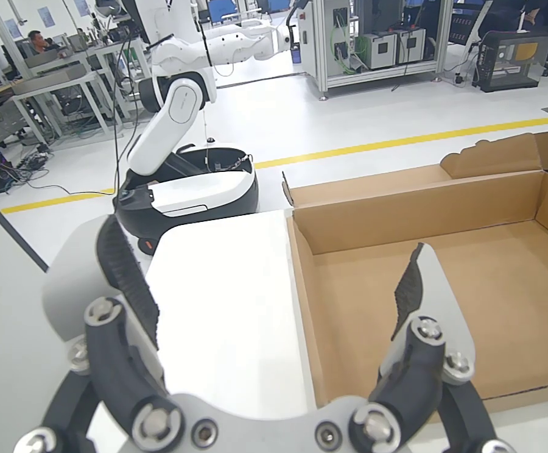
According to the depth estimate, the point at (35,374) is 0.42 m from the camera.
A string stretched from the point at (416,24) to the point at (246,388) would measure 3.70 m.
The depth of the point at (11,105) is 3.05 m.
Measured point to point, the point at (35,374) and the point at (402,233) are 0.58 m apart.
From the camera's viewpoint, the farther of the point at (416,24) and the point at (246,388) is the point at (416,24).
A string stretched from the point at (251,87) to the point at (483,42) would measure 2.34 m.
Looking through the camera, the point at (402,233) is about 0.38 m away.
